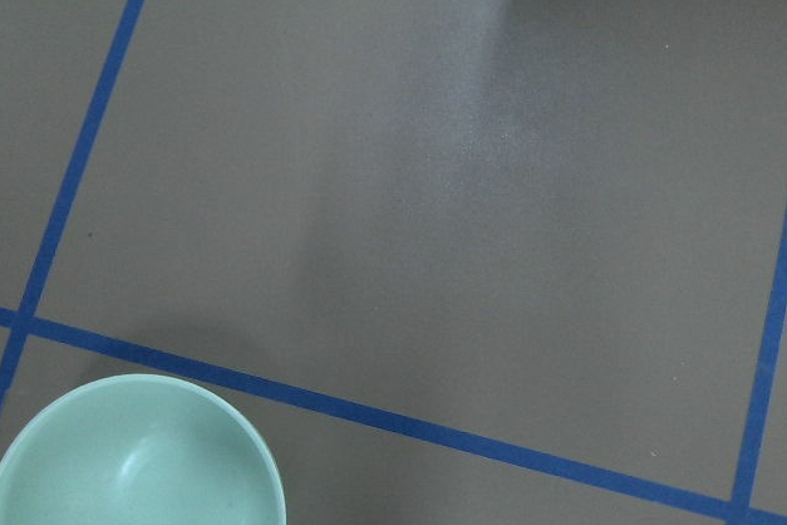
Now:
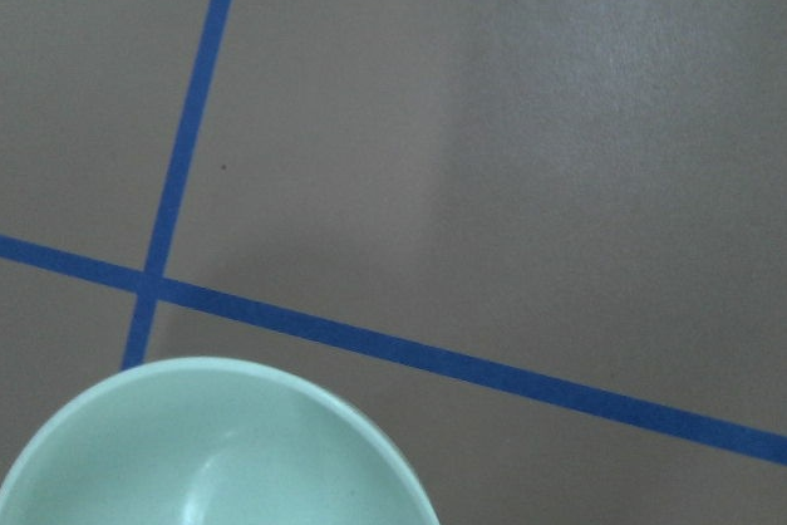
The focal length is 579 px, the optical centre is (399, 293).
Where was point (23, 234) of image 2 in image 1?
out of view
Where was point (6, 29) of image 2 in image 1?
out of view
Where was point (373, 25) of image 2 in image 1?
[157, 60]
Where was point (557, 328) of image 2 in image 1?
[279, 310]
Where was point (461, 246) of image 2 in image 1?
[211, 243]
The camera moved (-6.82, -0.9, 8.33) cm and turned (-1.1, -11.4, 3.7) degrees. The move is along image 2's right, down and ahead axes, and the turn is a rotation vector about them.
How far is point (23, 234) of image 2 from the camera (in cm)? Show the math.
Match in image 1: out of view, so can't triangulate
Depth ≈ 29.3 cm
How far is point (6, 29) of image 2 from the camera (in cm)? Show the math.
Match in image 1: out of view, so can't triangulate
Depth ≈ 30.5 cm
